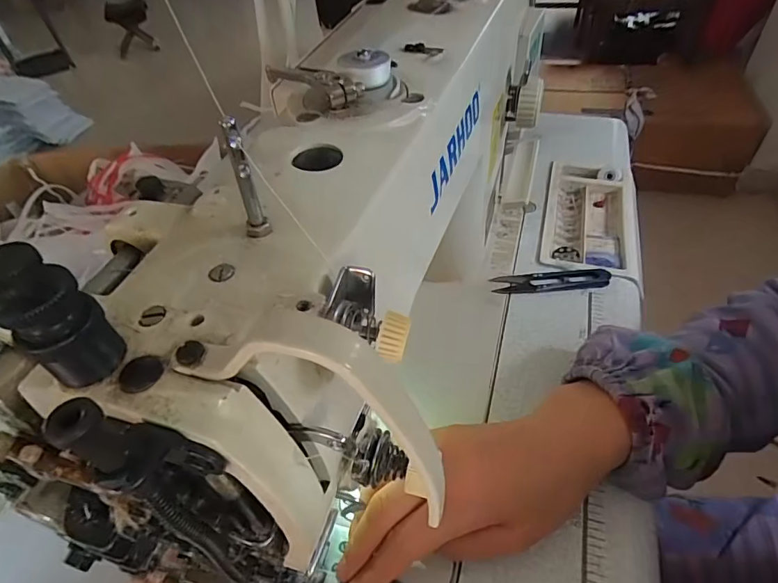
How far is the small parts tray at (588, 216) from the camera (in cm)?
50.2
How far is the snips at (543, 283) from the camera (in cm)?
43.1
